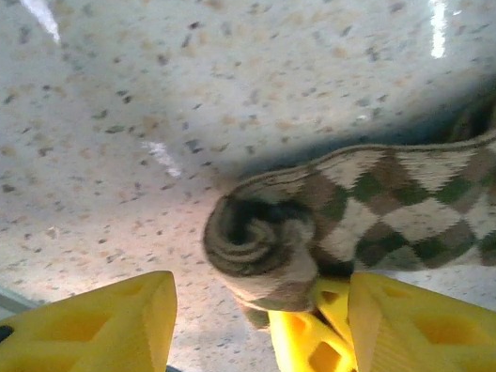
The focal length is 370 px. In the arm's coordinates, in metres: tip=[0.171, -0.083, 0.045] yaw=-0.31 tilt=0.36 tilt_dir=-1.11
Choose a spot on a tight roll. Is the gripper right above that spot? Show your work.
Tight roll: at (256, 246)
Spot straight below the gripper: (251, 255)
Gap right in the image ≈ 0.001 m
Gap up in the image ≈ 0.003 m
Image right, in the arm's axes = (cos(yaw), sin(yaw)) = (cos(-0.31), sin(-0.31)) = (0.952, -0.305)
Image up, in the arm's axes = (-sin(yaw), cos(yaw)) = (0.305, 0.952)
Move = gap right * image right + gap up * image up = 0.001 * (0.952, -0.305) + 0.003 * (0.305, 0.952) = (0.002, 0.003) m
New position = tip + move = (0.171, -0.083) + (0.002, 0.003) = (0.173, -0.080) m
Length of the move = sqrt(0.002^2 + 0.003^2) = 0.004 m
Lined up (within 0.02 m)? 0.004 < 0.02, so yes
